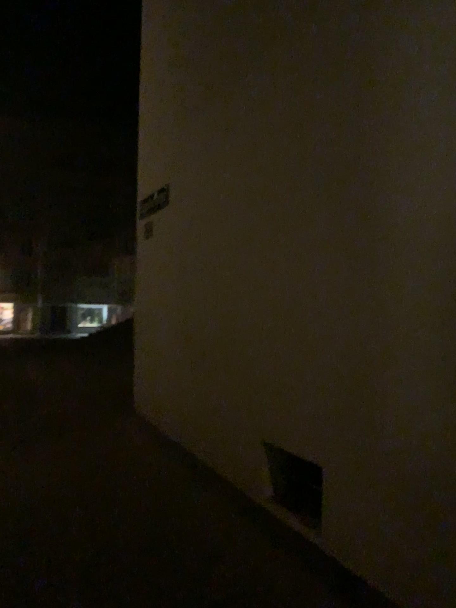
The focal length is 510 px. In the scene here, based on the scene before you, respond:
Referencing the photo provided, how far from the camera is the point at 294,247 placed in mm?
3049

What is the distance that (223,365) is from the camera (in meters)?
3.86

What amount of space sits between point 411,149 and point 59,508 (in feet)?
10.2

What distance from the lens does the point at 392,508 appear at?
7.44 feet

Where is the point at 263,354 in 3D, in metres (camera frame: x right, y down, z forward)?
(0.24, 0.37, 3.34)

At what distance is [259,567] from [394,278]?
1.72 m

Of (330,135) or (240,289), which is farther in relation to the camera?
(240,289)

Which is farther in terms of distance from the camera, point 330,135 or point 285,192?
point 285,192

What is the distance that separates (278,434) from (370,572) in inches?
39.0

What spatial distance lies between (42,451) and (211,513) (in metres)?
2.00

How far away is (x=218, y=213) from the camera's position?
4.02m

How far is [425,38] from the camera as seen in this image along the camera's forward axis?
2.17m

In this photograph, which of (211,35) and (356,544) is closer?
(356,544)

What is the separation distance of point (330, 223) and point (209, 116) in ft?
6.53

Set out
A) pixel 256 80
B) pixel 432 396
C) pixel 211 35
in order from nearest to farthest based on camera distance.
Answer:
pixel 432 396
pixel 256 80
pixel 211 35

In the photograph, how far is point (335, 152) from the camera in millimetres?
2713

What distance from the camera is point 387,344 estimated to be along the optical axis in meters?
2.34

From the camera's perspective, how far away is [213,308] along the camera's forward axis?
13.2 feet

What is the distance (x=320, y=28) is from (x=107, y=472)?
353cm

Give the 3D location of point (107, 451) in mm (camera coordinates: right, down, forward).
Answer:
(-1098, 1407, 4672)

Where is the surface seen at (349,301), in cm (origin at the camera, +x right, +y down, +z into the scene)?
(62, 2, 259)

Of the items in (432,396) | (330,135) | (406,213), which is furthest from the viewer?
(330,135)

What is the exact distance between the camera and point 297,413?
2994 mm
